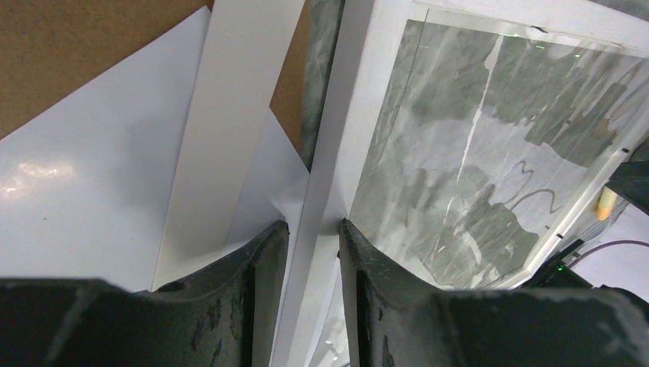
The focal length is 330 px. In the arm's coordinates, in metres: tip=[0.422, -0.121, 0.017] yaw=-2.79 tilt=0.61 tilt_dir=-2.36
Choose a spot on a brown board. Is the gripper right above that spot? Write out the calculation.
Brown board: at (69, 53)
Going straight down, the gripper lands at: (310, 224)
Error right in the image ~ -0.062 m
Error up in the image ~ 0.081 m
Image right, in the arm's axes = (cos(yaw), sin(yaw)) = (cos(-2.79), sin(-2.79)) = (-0.939, -0.344)
Image up, in the arm's axes = (-sin(yaw), cos(yaw)) = (0.344, -0.939)
Move = error right * image right + error up * image up = -0.062 * (-0.939, -0.344) + 0.081 * (0.344, -0.939) = (0.086, -0.055) m
Target = tip + move = (0.422, -0.121) + (0.086, -0.055) = (0.508, -0.176) m
Length of the move = sqrt(0.086**2 + (-0.055)**2) = 0.102 m
Lined up (within 0.02 m)? 0.102 >= 0.02, so no
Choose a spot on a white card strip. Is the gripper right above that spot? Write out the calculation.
White card strip: at (229, 115)
Going straight down, the gripper lands at: (310, 224)
Error right in the image ~ -0.026 m
Error up in the image ~ 0.057 m
Image right, in the arm's axes = (cos(yaw), sin(yaw)) = (cos(-2.79), sin(-2.79)) = (-0.939, -0.344)
Image up, in the arm's axes = (-sin(yaw), cos(yaw)) = (0.344, -0.939)
Move = error right * image right + error up * image up = -0.026 * (-0.939, -0.344) + 0.057 * (0.344, -0.939) = (0.044, -0.045) m
Target = tip + move = (0.422, -0.121) + (0.044, -0.045) = (0.466, -0.166) m
Length of the move = sqrt(0.044**2 + (-0.045)**2) = 0.063 m
Lined up (within 0.02 m)? 0.063 >= 0.02, so no
